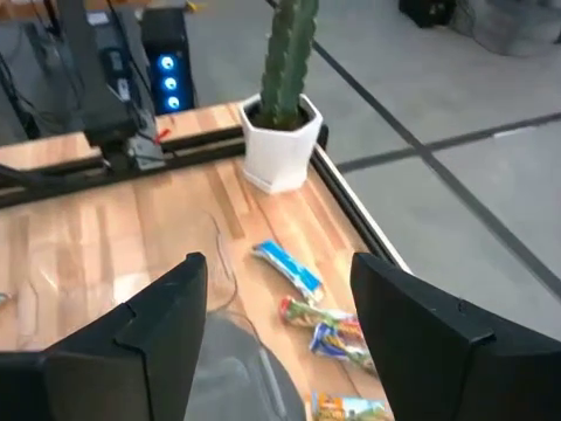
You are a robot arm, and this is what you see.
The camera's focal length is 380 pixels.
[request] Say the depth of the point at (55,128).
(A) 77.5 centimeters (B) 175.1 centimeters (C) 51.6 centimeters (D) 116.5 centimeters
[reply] B
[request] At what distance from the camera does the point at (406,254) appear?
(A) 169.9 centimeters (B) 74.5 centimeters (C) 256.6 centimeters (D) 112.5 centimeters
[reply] A
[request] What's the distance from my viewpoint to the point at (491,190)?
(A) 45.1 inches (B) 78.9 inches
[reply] B
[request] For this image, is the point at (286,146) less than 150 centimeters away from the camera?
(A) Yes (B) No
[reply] A
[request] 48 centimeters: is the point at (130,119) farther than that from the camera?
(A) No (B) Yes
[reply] B
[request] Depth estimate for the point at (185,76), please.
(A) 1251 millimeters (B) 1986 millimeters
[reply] B
